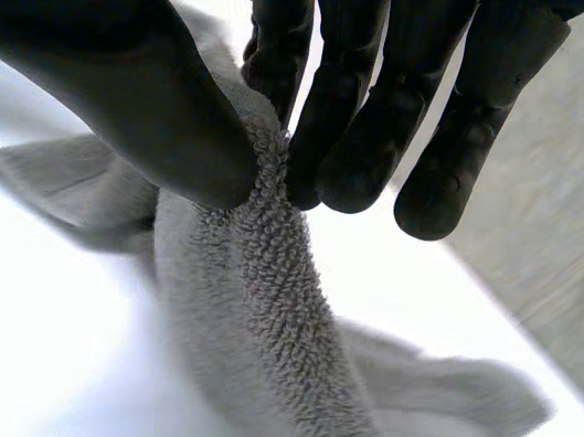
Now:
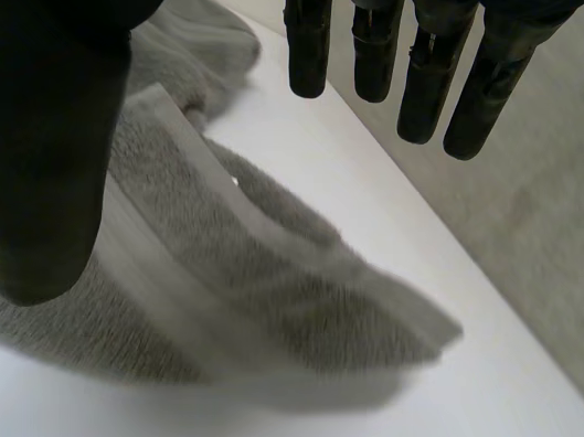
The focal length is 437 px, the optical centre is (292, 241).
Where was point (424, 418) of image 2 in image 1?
out of view
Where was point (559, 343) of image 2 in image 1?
out of view
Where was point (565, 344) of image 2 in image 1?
out of view
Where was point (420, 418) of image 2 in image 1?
out of view
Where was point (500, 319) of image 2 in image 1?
out of view
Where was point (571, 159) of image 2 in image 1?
out of view
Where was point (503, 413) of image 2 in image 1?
out of view
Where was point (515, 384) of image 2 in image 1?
out of view
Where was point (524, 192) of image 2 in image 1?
out of view
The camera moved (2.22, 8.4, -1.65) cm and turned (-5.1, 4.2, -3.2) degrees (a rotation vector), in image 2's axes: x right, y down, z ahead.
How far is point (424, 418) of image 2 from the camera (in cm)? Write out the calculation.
Match in image 1: out of view, so can't triangulate
Depth ≈ 31.1 cm
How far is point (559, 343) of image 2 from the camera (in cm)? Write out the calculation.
Match in image 1: out of view, so can't triangulate
Depth ≈ 57.4 cm
